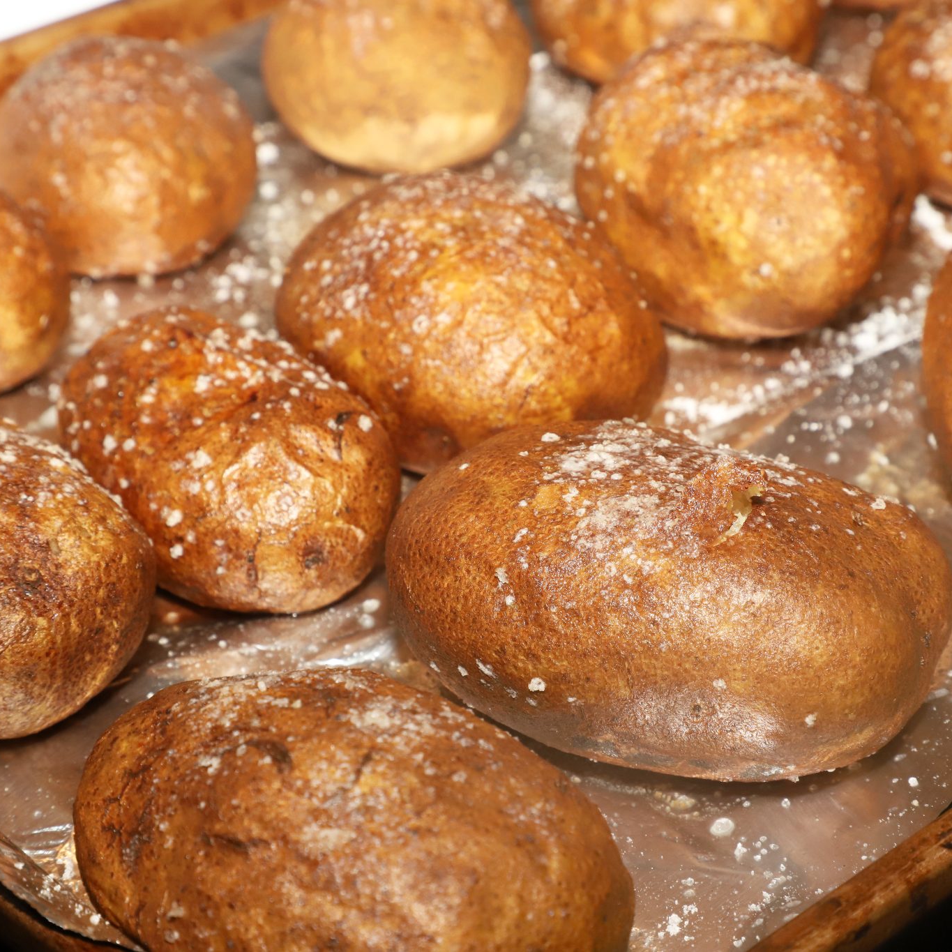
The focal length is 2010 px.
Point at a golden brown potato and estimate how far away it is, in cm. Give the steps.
Location: (669, 602)
Opposite edges: (386, 551), (939, 650)
Size in pixels = sqrt((939 - 386)**2 + (650 - 551)**2) = 562 px
True size ~ 10.8 cm
Depth = focal length * true size / size in pixels = 2010 * 10.8 / 562 = 38.6 cm
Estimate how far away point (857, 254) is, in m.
0.484
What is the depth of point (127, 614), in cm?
40.9
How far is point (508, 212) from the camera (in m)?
0.458
